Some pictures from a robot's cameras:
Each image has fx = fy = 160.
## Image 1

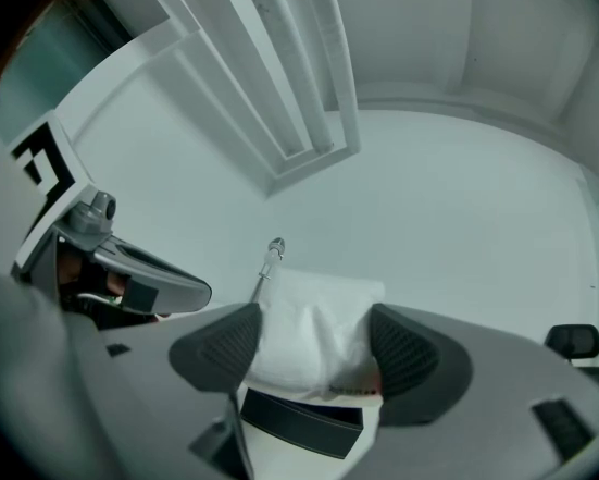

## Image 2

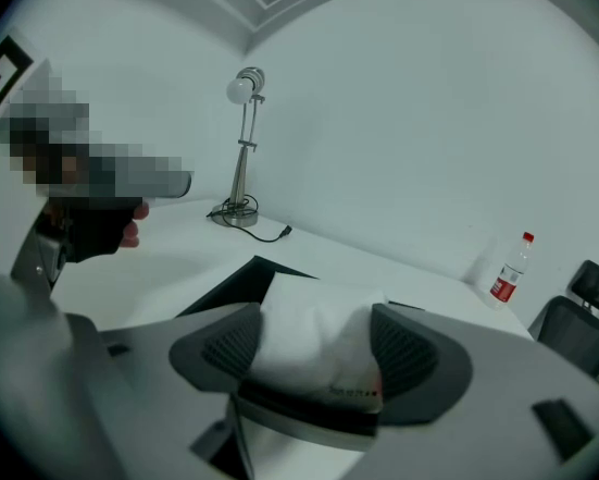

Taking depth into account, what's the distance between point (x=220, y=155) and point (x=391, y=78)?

The real-world distance between point (x=220, y=155) and point (x=391, y=78) is approximately 28.4in.

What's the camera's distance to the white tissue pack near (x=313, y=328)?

The white tissue pack near (x=313, y=328) sits 3.5in from the camera.

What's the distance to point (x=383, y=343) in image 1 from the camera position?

Point (x=383, y=343) in image 1 has a depth from the camera of 3.0in.

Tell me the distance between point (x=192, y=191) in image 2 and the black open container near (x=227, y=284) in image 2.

The vector from point (x=192, y=191) in image 2 to the black open container near (x=227, y=284) in image 2 has a length of 25.7in.

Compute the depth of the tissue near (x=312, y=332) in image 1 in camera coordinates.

The distance between the lens and the tissue near (x=312, y=332) in image 1 is 3.6in.

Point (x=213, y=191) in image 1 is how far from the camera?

The depth at point (x=213, y=191) in image 1 is 28.6in.

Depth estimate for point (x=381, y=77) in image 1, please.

Point (x=381, y=77) in image 1 lies at roughly 47.5in from the camera.

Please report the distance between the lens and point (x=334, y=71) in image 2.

The distance from the camera to point (x=334, y=71) in image 2 is 14.4in.

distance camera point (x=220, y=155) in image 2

The camera sees point (x=220, y=155) in image 2 at a depth of 25.4in.

